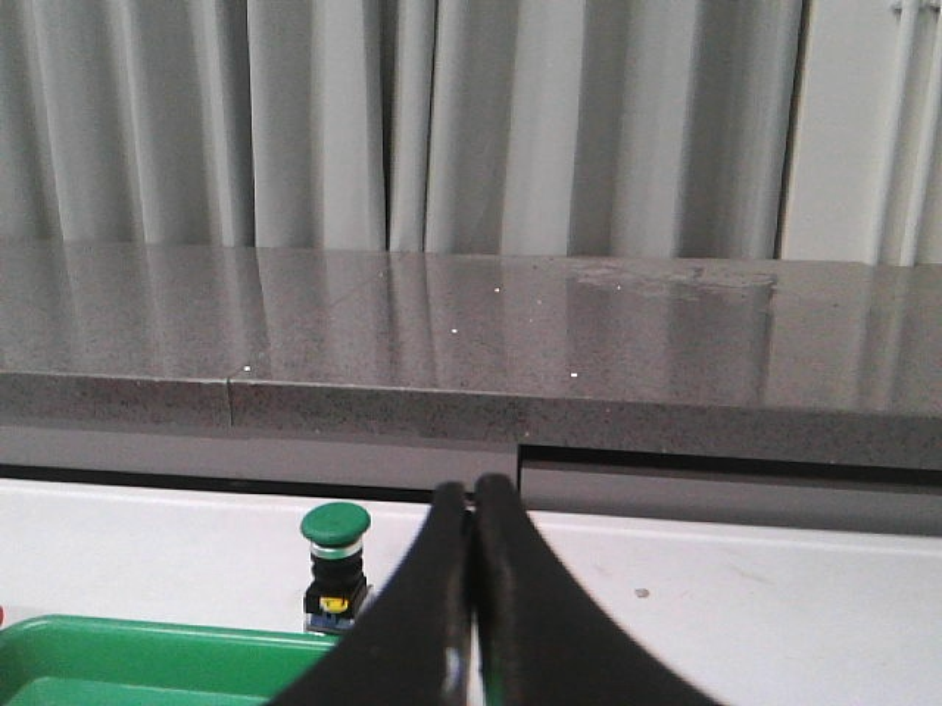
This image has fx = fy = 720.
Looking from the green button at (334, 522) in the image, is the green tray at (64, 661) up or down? down
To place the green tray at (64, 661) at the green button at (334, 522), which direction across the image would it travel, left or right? right
